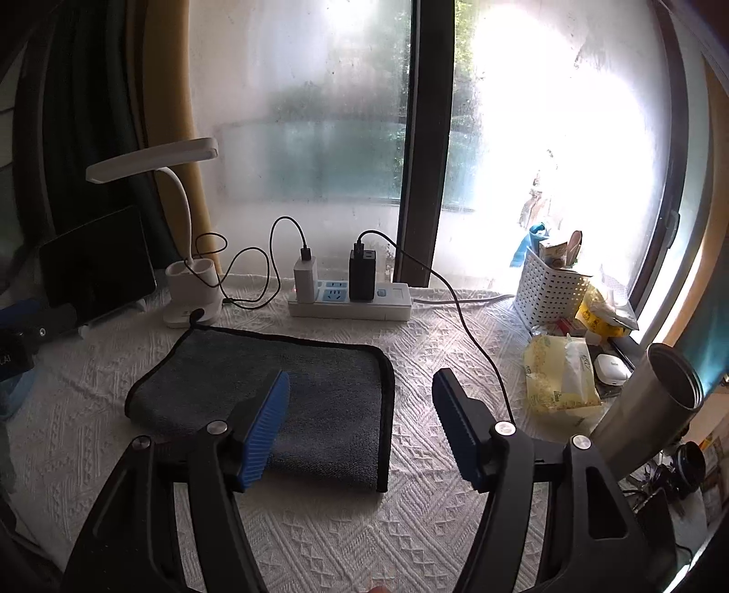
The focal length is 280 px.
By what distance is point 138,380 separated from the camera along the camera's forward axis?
0.255 meters

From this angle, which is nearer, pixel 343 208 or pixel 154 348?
pixel 154 348

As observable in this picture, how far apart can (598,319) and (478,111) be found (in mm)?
431

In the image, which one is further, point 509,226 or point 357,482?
point 509,226

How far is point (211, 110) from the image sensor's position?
436 millimetres

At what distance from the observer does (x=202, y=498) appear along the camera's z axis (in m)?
0.046

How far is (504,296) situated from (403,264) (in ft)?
0.717

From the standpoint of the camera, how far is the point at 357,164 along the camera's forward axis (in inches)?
20.51

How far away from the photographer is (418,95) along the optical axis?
1.306 ft

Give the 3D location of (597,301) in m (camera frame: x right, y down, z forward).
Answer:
(0.375, 0.003, 0.329)

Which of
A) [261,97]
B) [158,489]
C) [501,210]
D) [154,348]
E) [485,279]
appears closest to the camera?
[158,489]

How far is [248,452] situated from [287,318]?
363 mm

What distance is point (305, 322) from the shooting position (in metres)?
0.416

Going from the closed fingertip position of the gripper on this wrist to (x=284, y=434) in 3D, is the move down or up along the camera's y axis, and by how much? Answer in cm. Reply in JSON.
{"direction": "down", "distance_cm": 9.5}

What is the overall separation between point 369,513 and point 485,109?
63.4 cm

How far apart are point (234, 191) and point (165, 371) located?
1.376 feet

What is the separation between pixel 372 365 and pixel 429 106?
17.58 inches

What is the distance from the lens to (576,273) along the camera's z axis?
337 millimetres

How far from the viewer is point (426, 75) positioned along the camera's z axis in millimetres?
374

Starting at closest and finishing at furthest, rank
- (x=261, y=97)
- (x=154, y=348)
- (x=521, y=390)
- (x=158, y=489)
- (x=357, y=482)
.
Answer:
1. (x=158, y=489)
2. (x=357, y=482)
3. (x=521, y=390)
4. (x=154, y=348)
5. (x=261, y=97)

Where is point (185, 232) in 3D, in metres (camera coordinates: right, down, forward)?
(-0.330, -0.127, 0.446)

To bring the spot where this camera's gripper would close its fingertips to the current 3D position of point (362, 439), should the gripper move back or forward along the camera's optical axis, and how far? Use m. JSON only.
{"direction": "forward", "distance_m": 0.114}

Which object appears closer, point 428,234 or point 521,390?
point 521,390

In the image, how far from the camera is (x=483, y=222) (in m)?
0.543

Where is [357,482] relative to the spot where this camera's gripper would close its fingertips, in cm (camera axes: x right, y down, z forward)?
(-0.3, 11.9, 7.4)

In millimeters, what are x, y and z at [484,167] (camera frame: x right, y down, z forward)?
(247, -263, 477)

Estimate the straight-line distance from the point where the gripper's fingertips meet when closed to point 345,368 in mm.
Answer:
212
